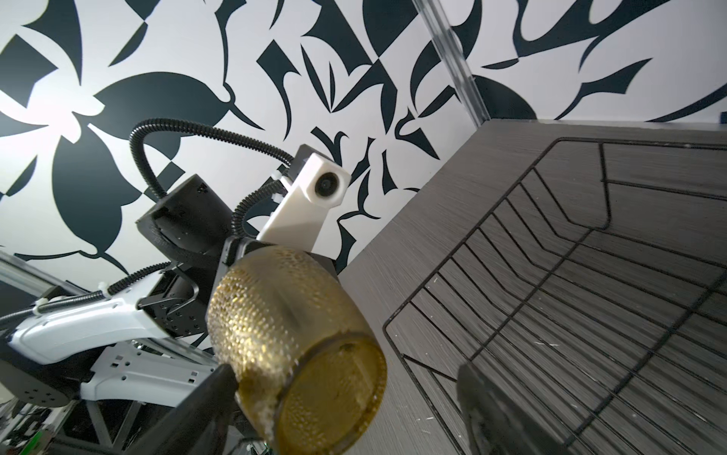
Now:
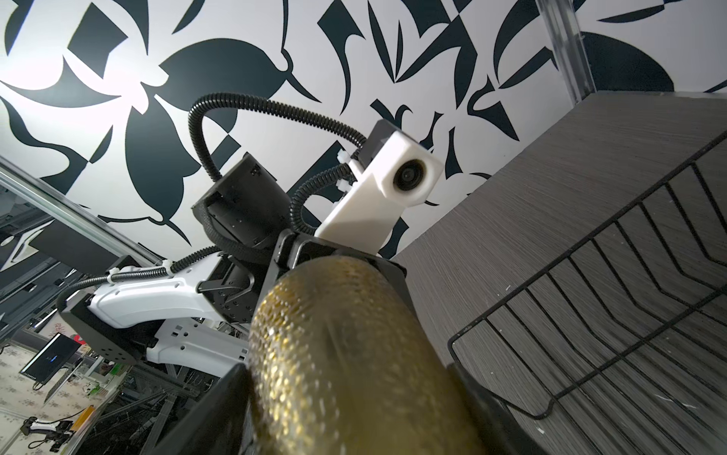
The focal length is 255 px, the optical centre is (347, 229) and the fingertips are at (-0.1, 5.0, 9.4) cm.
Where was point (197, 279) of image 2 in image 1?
[136, 297]
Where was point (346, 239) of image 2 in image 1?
[284, 240]
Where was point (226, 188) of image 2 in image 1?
[173, 204]
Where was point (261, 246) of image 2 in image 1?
[207, 255]
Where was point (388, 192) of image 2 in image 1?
[312, 198]
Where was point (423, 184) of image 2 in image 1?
[337, 191]
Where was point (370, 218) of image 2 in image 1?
[302, 222]
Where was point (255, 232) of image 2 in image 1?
[200, 243]
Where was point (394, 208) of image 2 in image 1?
[320, 211]
